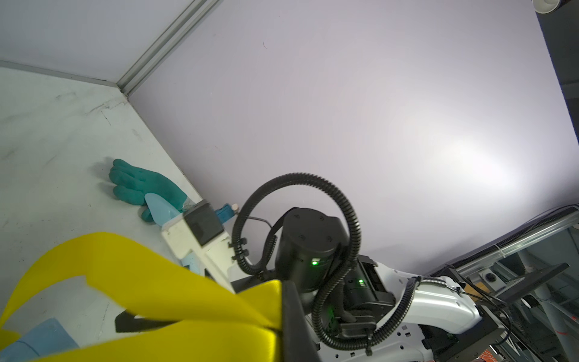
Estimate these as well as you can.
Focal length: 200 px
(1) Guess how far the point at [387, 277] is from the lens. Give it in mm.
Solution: 288 millimeters
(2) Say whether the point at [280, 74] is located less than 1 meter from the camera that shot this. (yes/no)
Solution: yes
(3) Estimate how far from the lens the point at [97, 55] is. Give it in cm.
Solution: 47.0 centimeters
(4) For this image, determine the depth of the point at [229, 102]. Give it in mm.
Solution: 599 millimeters
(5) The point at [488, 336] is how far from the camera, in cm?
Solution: 29.2 centimeters
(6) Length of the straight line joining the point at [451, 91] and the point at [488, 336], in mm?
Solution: 523 millimeters
